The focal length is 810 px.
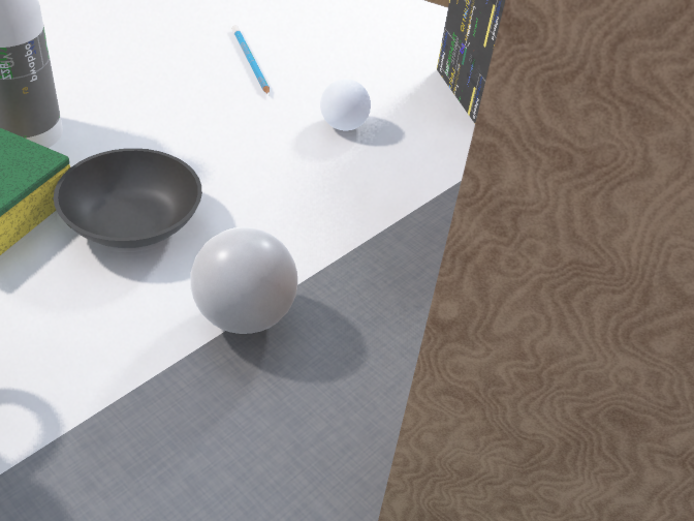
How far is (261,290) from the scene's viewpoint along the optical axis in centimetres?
47.8

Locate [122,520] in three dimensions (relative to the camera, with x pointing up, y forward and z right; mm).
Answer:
(-135, 424, -117)

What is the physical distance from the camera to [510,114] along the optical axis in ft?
0.735

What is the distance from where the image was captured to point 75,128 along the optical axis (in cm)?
65.7

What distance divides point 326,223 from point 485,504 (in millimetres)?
297

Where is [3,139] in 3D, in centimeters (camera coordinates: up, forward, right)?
(8.7, 58.3, -24.5)

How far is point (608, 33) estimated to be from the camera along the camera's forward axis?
19.9 cm

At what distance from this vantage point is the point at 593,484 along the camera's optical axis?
31.3cm

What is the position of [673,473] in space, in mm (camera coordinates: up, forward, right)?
(-77, 291, 119)

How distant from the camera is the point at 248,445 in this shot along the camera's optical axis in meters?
0.463

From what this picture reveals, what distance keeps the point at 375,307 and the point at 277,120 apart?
0.224 metres

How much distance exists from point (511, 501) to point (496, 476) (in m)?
0.017

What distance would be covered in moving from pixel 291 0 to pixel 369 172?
0.289 meters

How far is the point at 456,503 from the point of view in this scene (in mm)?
358

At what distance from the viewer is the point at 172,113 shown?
2.248 ft

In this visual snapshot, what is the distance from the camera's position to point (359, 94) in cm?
66.3
